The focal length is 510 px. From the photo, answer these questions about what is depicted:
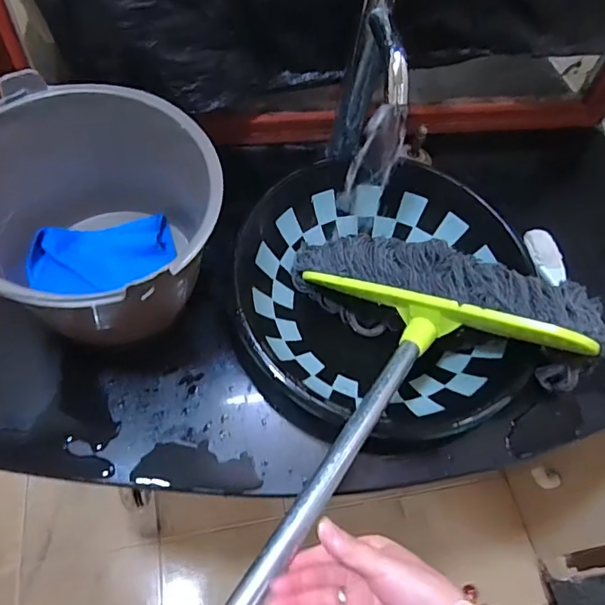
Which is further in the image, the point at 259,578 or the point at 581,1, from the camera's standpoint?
the point at 581,1

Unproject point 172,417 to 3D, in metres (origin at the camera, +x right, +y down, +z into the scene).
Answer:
(-0.146, 0.130, 0.584)

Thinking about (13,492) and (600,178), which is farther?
(13,492)

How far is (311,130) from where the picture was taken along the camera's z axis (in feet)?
2.615

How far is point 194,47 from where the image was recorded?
0.627 metres

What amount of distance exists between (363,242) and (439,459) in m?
0.277

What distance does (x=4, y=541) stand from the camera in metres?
1.287

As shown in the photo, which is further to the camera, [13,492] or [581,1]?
[13,492]

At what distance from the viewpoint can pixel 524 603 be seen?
1182 millimetres

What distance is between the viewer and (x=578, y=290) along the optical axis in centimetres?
57.0

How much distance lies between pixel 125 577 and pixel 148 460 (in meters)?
0.810

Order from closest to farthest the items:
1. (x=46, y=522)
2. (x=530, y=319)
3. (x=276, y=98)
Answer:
(x=530, y=319) → (x=276, y=98) → (x=46, y=522)

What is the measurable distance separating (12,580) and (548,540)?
1233 mm

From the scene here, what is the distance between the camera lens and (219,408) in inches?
23.27

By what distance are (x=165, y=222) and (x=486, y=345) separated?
1.510 feet

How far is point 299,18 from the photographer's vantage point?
25.58 inches

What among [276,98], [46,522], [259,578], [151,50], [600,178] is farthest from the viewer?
[46,522]

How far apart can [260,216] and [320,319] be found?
17.0 centimetres

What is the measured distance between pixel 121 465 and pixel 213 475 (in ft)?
0.326

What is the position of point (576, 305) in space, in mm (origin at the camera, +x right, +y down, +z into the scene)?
(297, 3, 550)

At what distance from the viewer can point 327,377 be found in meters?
0.661

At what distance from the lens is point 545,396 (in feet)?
2.034

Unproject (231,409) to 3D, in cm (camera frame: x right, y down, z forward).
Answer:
(-8.0, 12.2, 58.8)
